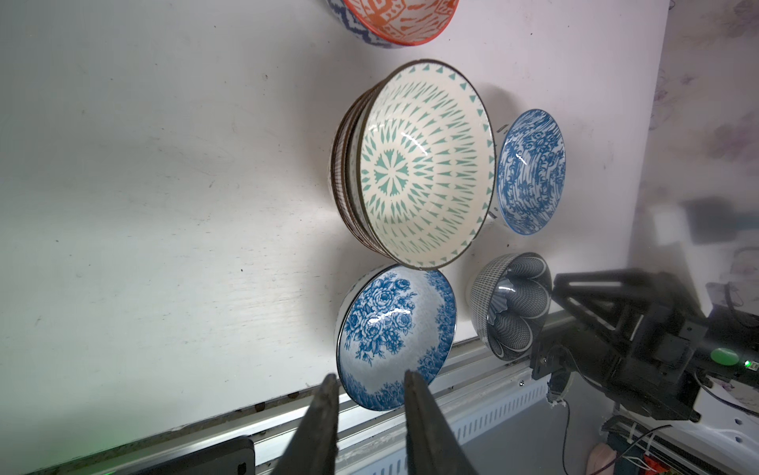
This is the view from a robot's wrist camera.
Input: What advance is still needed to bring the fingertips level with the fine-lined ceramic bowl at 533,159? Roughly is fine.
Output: Estimated 25 cm.
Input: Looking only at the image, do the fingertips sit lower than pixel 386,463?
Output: No.
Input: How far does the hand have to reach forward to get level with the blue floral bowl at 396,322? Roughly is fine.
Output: It's 14 cm.
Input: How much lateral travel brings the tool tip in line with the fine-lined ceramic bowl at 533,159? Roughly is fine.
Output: Estimate: 19 cm right.
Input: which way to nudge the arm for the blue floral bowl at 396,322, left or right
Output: Easy: right.
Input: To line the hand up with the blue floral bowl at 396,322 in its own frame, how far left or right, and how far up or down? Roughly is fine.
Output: You'd move 2 cm right and 11 cm down.
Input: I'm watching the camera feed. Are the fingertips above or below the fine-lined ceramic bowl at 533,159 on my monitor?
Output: In the 2D image, the fingertips are below the fine-lined ceramic bowl at 533,159.
